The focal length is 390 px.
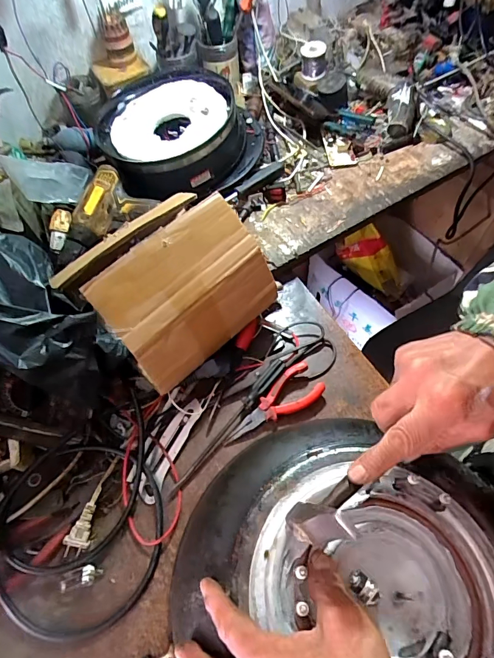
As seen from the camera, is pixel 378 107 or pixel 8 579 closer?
pixel 8 579

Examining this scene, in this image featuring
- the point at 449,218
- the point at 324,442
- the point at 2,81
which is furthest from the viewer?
the point at 449,218

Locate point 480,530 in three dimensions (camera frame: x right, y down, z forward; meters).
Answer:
(0.192, 0.166, 0.320)

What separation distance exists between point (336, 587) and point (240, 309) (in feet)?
1.026

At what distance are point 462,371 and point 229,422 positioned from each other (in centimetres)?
30.0

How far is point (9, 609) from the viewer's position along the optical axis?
0.405 metres

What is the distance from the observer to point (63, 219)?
0.639 meters

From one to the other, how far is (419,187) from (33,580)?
0.789m

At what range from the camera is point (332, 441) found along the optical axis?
377 mm

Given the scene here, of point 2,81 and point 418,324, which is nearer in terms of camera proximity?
point 2,81

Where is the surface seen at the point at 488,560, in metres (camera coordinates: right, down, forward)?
(0.190, 0.182, 0.306)

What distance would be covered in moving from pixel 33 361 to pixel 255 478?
24.0 centimetres

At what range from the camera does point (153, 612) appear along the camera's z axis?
1.340ft

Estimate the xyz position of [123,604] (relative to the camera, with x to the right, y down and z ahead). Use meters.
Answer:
(-0.130, 0.290, 0.410)

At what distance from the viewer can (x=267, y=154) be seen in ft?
2.427

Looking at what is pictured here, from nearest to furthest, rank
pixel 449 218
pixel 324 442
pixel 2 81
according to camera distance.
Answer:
pixel 324 442 < pixel 2 81 < pixel 449 218

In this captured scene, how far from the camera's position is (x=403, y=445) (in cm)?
27.7

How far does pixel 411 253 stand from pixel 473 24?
675mm

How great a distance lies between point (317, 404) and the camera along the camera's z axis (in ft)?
1.680

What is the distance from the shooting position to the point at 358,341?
139.3cm

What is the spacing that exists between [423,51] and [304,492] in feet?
3.393

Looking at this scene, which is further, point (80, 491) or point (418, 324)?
point (418, 324)

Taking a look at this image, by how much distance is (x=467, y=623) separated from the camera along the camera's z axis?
27.7 cm
